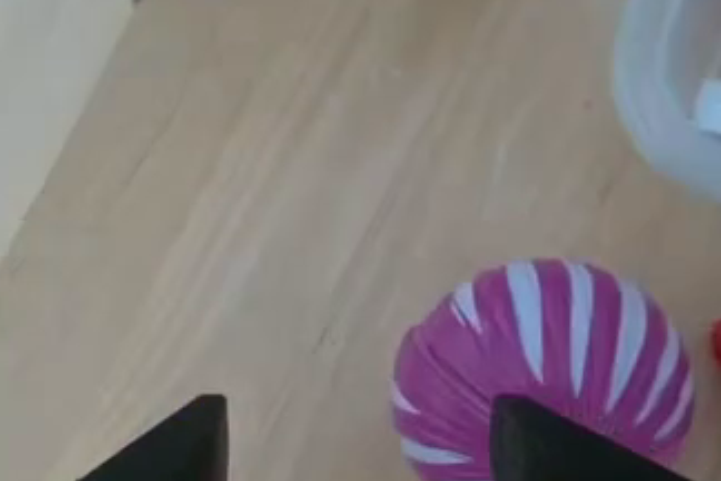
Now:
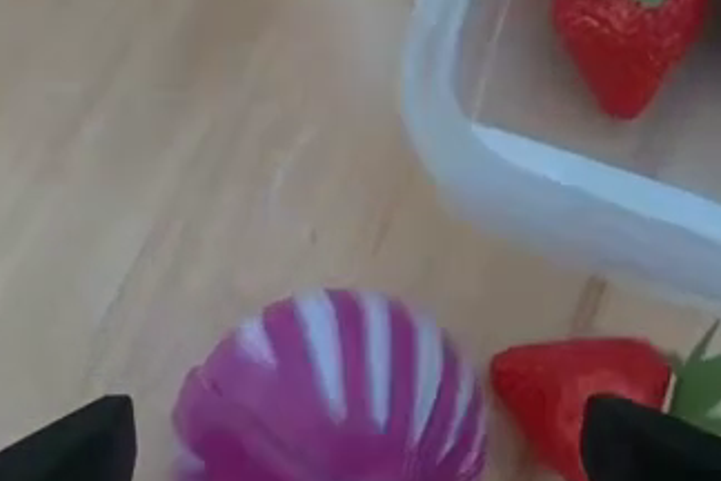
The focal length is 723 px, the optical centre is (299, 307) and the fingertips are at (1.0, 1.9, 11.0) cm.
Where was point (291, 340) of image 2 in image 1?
[498, 308]
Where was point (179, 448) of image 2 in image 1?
[398, 397]
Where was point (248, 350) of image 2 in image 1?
[459, 315]
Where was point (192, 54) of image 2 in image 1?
[424, 24]
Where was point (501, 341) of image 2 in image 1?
out of view
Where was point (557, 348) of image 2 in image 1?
out of view
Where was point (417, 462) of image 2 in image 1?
[611, 425]
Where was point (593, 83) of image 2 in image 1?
out of view
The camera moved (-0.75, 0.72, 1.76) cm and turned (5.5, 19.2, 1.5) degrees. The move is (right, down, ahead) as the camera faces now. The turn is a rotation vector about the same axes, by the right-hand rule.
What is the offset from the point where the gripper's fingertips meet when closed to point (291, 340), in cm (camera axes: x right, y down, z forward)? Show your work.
In image 1: (498, 308)
Lens distortion: small
With the camera's turn undone = (498, 308) rotated by (-5.5, -19.2, -1.5) degrees = (252, 375)
Disparity in x = 252 - 291 = -39 px
Pixels from centre = 252 - 299 = -47 px
Depth = (focal length * move right - pixels from centre * move ahead) / disparity = (723 * (-0.75) - (-47) * 1.76) / (-39) = (-542.25 - (-82.72)) / (-39) = -459.53 / (-39) = 11.8 cm
Right of the camera = (x - centre x) * depth / focal length = (291 - 299) * 11.8 / 723 = -0.1 cm
Down from the camera = (y - centre y) * depth / focal length = (340 - 307) * 11.8 / 723 = 0.5 cm
From the fingertips = (right, down, depth) - fingertips = (-0.1, 0.5, 11.8) - (1.0, 1.9, 11.0) = (-1.1, -1.4, 0.8) cm
Between the fingers? maybe
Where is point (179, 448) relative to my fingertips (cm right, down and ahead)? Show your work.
In image 1: (398, 397)
Lens distortion: small
With the camera's turn undone = (398, 397) rotated by (-5.5, -19.2, -1.5) degrees = (156, 471)
Disparity in x = 156 - 179 = -23 px
Pixels from centre = 156 - 299 = -143 px
Depth = (focal length * move right - pixels from centre * move ahead) / disparity = (723 * (-0.75) - (-143) * 1.76) / (-23) = (-542.25 - (-251.68)) / (-23) = -290.57 / (-23) = 12.6 cm
Right of the camera = (x - centre x) * depth / focal length = (179 - 299) * 12.6 / 723 = -2.1 cm
Down from the camera = (y - centre y) * depth / focal length = (448 - 307) * 12.6 / 723 = 2.5 cm
From the fingertips = (right, down, depth) - fingertips = (-2.1, 2.5, 12.6) - (1.0, 1.9, 11.0) = (-3.1, 0.6, 1.6) cm
Between the fingers? maybe
